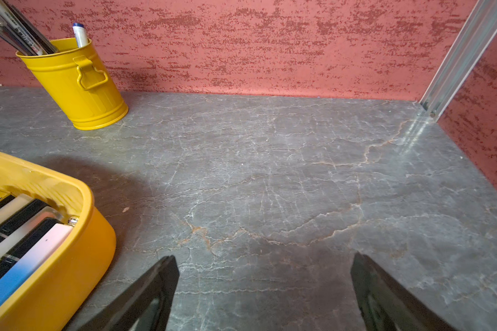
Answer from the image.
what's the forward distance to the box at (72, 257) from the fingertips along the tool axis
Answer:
1.1 in
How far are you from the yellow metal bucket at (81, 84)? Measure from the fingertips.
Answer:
14.8 in
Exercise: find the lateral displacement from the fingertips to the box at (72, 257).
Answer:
left by 5.5 in
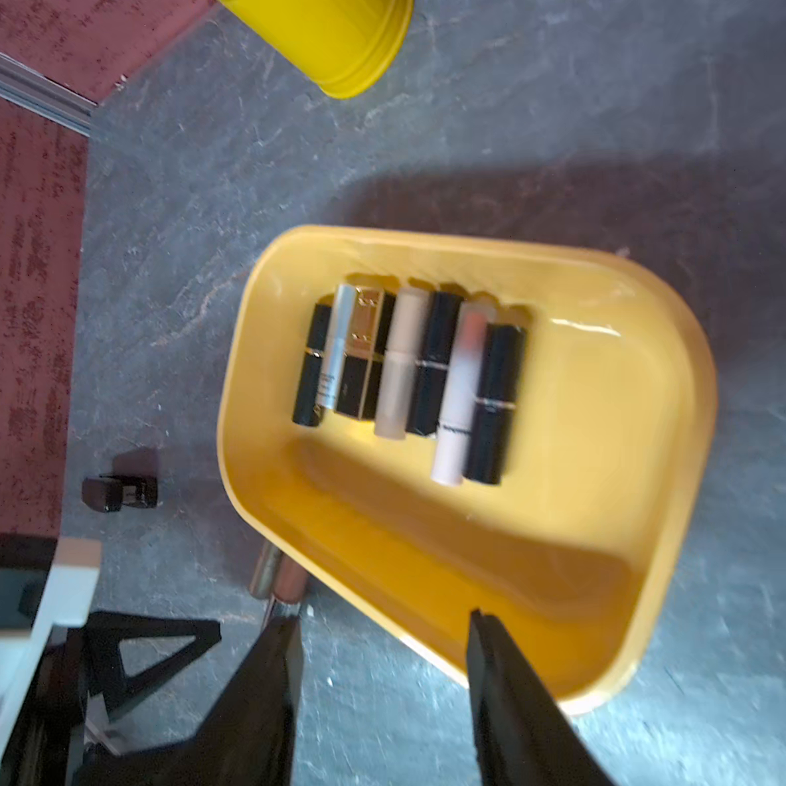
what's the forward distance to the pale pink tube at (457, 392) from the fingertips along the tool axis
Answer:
6.0 in
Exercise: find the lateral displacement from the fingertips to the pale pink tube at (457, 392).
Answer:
right by 1.6 in
